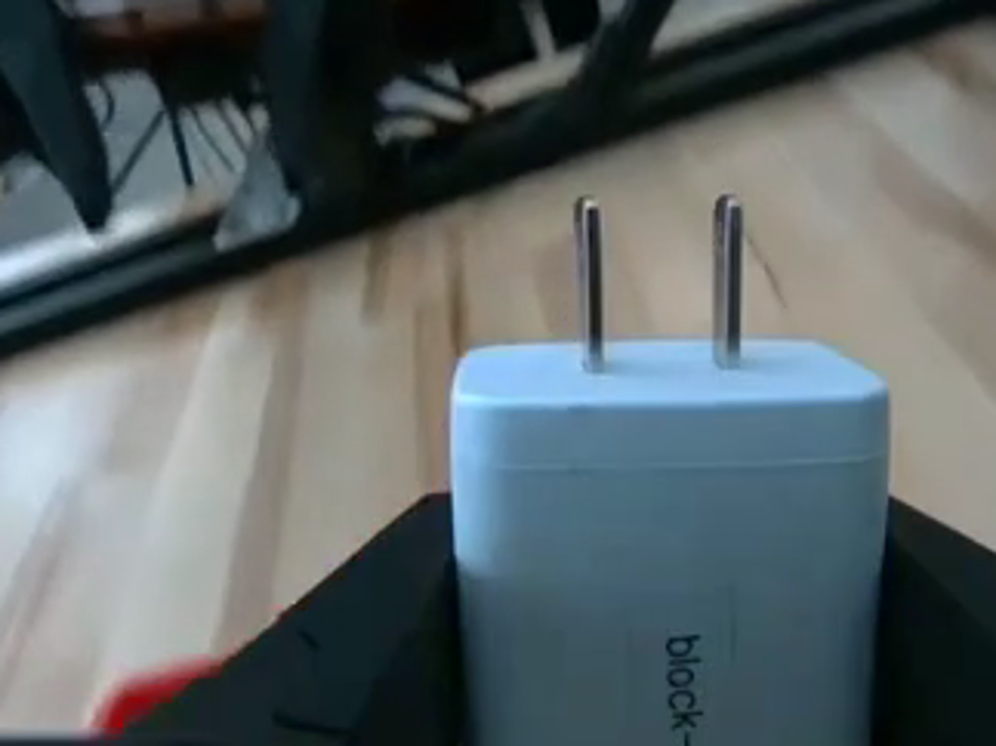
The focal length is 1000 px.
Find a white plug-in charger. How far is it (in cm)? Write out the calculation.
Location: (667, 463)
Opposite edges: (454, 530), (883, 530)
Apparent span = 883 - 454 = 429 px
True span: about 3.4 cm
Depth = focal length * true span / apparent span = 1000 * 3.4 / 429 = 7.9 cm
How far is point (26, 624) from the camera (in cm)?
36.7
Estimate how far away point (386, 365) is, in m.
0.434
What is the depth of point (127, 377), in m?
0.498
